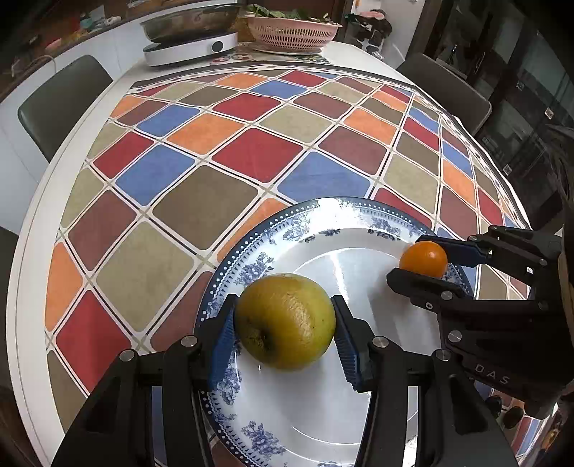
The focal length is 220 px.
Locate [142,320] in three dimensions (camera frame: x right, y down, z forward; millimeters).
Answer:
(-97, 52, 121)

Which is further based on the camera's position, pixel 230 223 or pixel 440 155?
pixel 440 155

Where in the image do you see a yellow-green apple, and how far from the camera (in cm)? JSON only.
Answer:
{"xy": [285, 321], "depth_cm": 8.3}

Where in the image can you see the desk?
[36,223]

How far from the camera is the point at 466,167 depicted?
10.06 inches

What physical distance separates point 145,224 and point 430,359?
7.93 inches

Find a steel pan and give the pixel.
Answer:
(189, 21)

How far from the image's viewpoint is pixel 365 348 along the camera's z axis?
72 mm

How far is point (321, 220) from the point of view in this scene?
156 millimetres

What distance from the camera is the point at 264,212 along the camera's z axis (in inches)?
6.61

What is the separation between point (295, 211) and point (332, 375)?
112mm

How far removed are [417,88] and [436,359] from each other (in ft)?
2.30

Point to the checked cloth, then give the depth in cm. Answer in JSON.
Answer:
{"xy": [233, 151], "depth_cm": 19.8}

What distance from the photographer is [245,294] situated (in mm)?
95

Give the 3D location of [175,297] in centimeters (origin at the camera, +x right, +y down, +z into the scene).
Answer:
(-7.3, 3.6, 13.1)

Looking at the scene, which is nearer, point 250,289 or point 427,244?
point 250,289

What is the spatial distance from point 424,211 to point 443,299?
0.426 ft

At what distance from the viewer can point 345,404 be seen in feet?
0.35

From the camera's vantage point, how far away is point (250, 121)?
0.23 m

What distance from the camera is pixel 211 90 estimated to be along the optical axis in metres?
0.27

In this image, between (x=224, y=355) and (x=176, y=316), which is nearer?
(x=224, y=355)
